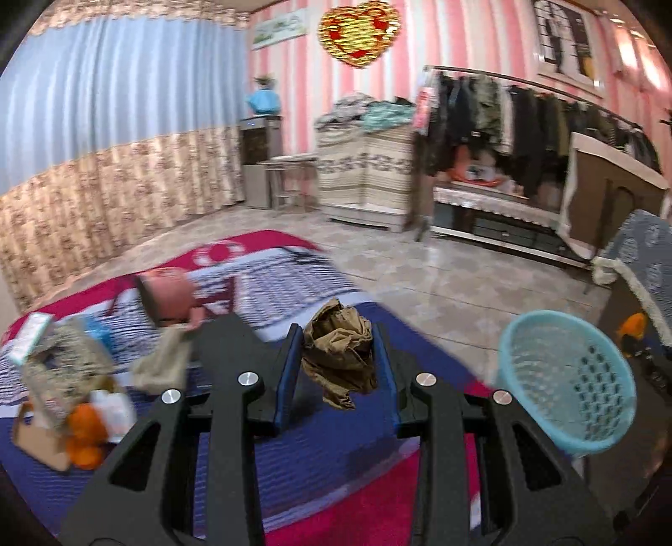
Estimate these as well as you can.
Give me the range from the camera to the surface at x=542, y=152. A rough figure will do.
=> ~117 centimeters.
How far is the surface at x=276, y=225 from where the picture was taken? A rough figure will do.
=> ~221 centimeters.
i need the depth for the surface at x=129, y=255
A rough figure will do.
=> ~174 centimeters.
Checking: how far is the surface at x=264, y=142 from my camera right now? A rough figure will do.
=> ~243 centimeters.
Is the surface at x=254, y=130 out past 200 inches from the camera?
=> No.
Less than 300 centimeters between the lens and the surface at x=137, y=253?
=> Yes.
